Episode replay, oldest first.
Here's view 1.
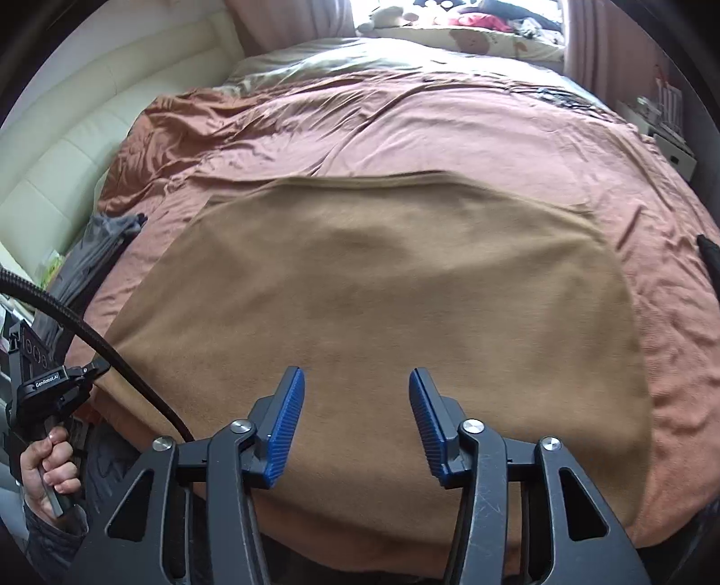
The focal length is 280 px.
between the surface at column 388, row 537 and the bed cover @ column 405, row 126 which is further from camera the bed cover @ column 405, row 126
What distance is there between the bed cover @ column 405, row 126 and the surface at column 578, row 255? about 43.1 cm
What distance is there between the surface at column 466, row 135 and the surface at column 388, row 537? about 61.2 cm
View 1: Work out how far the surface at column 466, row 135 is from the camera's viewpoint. about 45.8 cm
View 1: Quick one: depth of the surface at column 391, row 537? about 16.0 cm
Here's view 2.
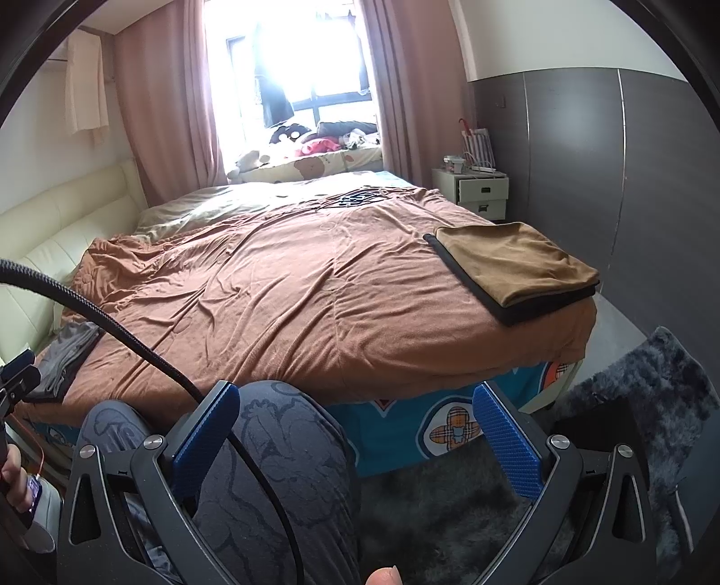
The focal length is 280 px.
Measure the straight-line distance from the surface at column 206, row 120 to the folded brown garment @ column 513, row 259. about 182.8 cm
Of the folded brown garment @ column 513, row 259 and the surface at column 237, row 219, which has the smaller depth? the folded brown garment @ column 513, row 259
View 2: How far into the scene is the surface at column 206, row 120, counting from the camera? about 132.7 cm
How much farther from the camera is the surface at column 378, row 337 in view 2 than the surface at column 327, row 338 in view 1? 12.4 cm
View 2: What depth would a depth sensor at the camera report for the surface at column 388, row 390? about 38.0 cm
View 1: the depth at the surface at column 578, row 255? about 26.2 cm
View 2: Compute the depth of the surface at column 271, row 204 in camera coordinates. about 114.4 cm
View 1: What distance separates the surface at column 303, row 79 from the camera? about 79.0 cm
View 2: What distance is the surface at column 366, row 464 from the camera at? about 48.6 cm
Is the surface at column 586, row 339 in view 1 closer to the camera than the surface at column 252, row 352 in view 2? yes
